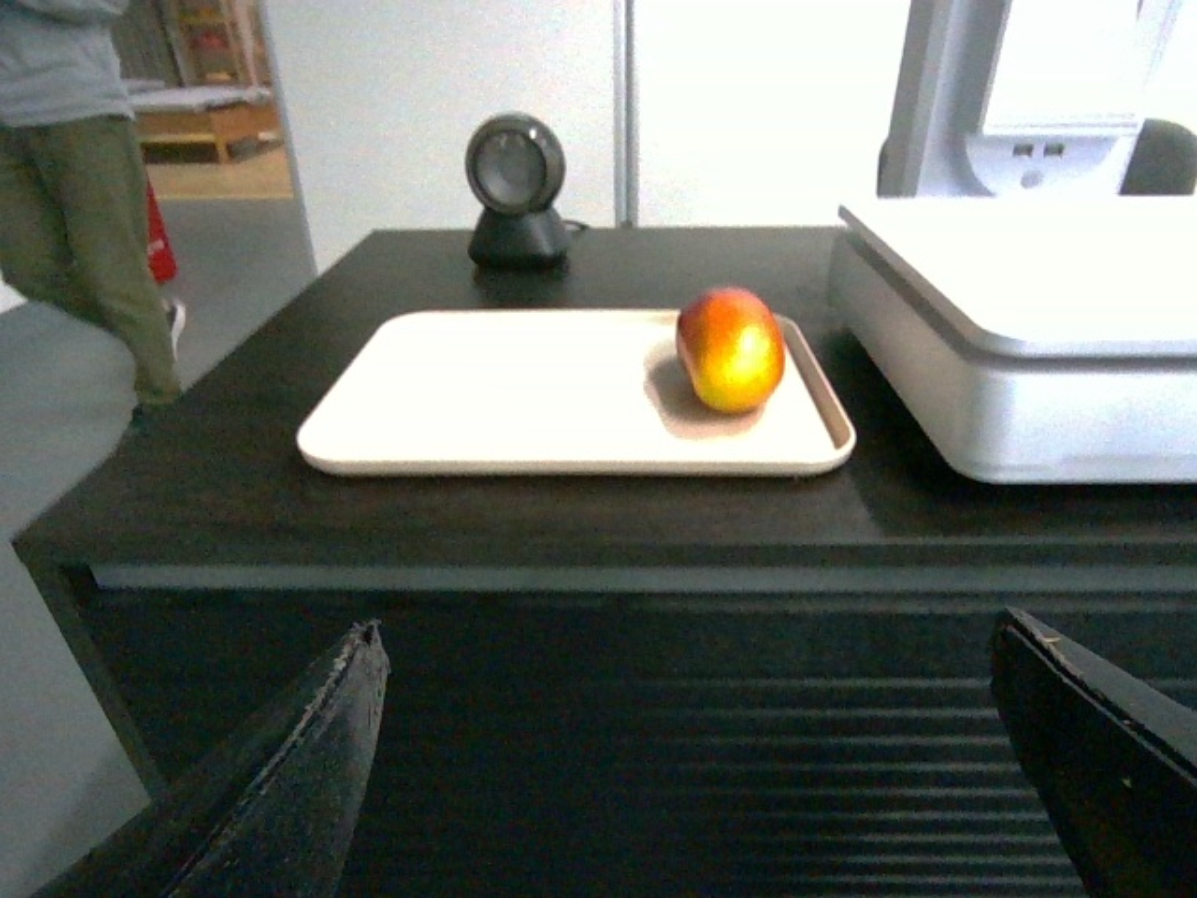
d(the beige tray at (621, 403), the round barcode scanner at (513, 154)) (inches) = 13.4
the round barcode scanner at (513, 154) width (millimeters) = 78
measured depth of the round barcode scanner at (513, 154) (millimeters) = 680
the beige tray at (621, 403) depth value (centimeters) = 46.4
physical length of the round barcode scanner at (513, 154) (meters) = 0.137
